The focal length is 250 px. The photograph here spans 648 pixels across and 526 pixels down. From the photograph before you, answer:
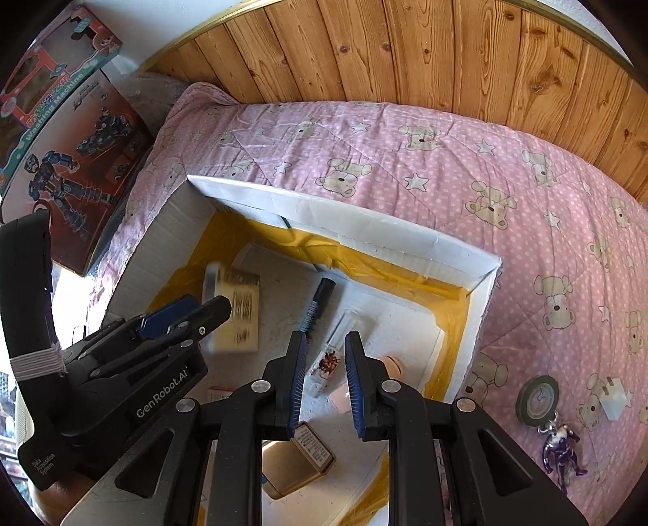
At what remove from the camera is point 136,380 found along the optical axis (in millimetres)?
77

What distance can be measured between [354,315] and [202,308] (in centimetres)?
12.7

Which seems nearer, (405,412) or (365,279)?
(405,412)

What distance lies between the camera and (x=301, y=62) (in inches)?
11.98

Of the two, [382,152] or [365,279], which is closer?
[365,279]

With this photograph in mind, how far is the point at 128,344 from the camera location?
0.424ft

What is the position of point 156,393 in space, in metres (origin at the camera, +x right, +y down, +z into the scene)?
(-0.067, 0.048, 0.075)

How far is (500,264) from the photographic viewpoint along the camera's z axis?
0.289 ft

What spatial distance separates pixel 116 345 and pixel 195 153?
0.416m

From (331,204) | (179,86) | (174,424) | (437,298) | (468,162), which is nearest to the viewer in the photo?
(174,424)

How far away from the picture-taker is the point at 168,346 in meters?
0.104

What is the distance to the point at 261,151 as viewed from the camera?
34.5 cm

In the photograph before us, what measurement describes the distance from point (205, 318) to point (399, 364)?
15.2 cm

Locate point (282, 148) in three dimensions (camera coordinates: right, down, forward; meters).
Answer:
(-0.061, -0.188, 0.334)

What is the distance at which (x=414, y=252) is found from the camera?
0.388 ft

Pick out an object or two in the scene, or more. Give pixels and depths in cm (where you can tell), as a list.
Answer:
- white cardboard box (364,226): 12.0 cm
- gold box (295,465): 13.8 cm
- green tape roll (538,398)
- black pen (318,303): 22.0 cm
- white cube-shaped plug (615,400)
- pink bear-print quilt (445,162): 25.5 cm

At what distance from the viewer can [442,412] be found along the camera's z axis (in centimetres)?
6.6

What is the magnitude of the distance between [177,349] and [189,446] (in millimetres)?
58
